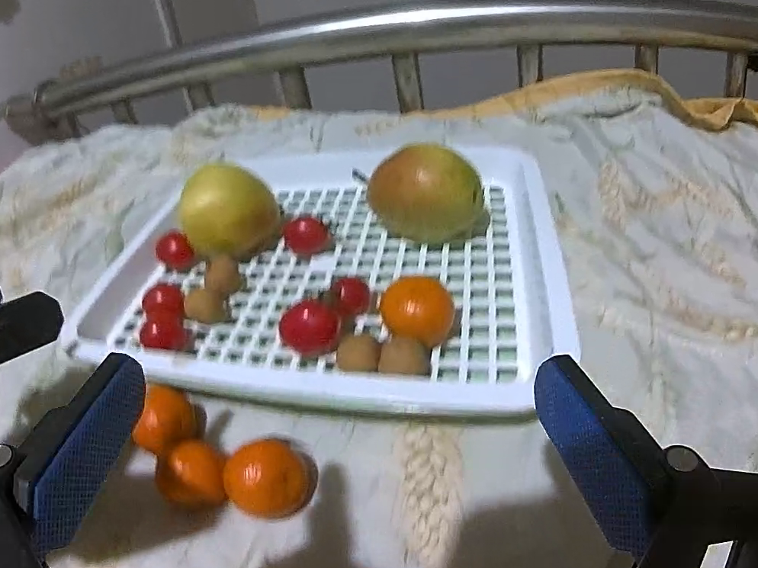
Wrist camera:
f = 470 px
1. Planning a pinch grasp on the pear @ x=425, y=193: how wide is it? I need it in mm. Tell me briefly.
Looks like 80 millimeters.
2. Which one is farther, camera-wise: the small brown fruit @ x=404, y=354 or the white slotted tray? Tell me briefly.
The white slotted tray sits farther back.
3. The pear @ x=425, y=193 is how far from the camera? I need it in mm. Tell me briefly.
Looks like 297 millimeters.
